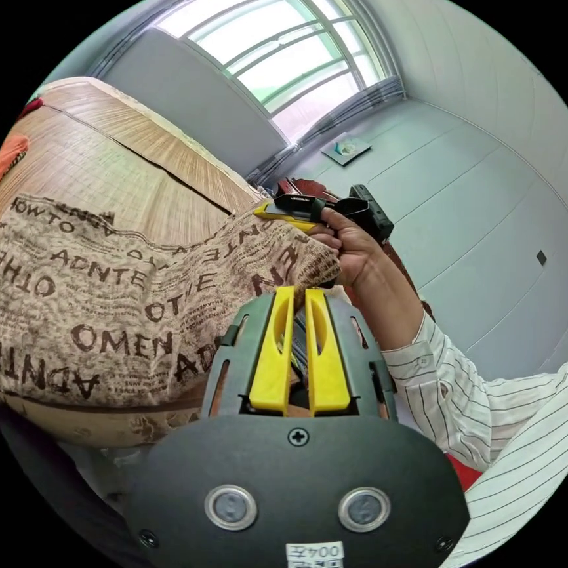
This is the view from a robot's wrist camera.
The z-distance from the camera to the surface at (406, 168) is five feet.
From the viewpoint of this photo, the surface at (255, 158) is eight feet away.
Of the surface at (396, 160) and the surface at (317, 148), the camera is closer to the surface at (396, 160).
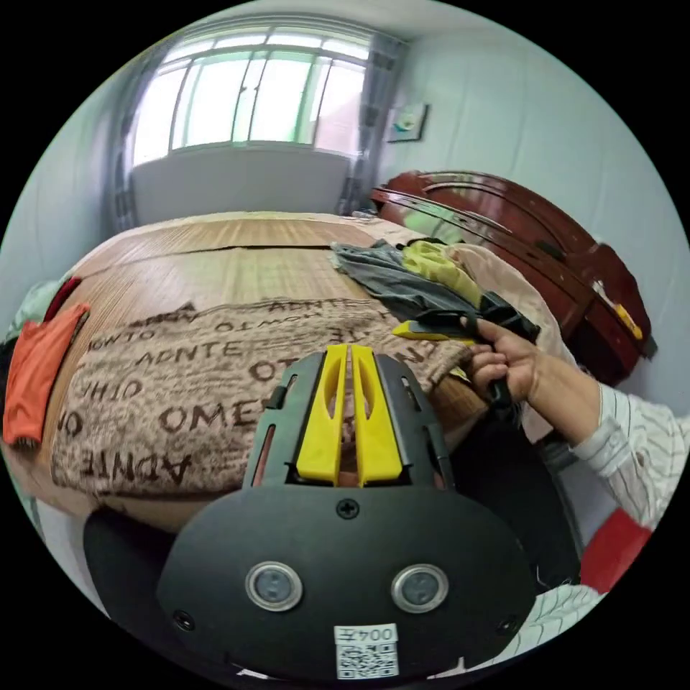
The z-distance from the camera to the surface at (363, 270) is two feet.
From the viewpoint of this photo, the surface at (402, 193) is five feet away.
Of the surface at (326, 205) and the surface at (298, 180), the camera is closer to the surface at (298, 180).
